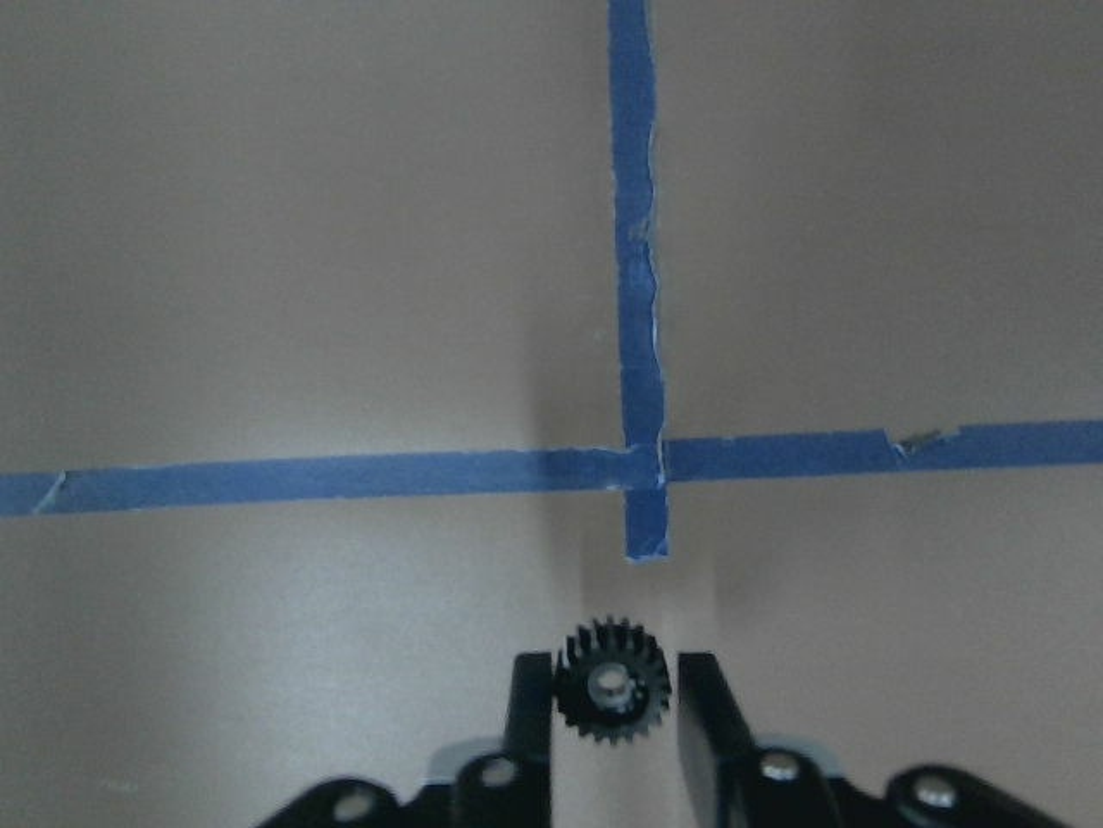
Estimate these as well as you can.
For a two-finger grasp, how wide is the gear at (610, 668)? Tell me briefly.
For the gear at (610, 668), the width is 2 centimetres.
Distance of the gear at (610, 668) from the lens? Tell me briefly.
In camera coordinates, the gear at (610, 668) has a depth of 15 centimetres.
